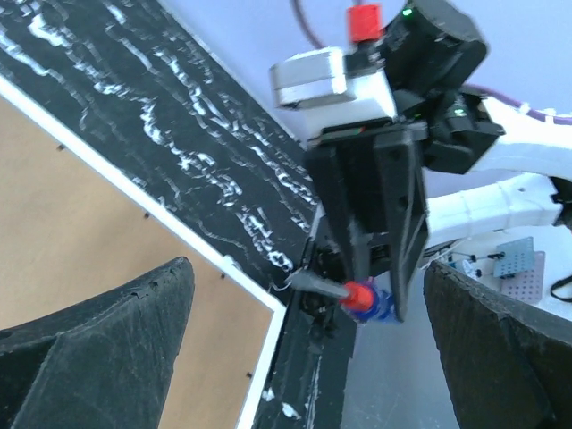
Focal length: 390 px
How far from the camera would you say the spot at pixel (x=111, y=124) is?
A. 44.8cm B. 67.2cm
A
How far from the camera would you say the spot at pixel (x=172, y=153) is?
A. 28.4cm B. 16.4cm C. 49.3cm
C
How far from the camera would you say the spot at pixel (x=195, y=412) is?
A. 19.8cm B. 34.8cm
B
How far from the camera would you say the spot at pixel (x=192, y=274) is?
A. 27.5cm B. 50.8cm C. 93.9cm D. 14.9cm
D
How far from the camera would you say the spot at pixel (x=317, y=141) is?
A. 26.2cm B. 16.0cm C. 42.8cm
A
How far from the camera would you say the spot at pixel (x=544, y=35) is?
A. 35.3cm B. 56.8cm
B
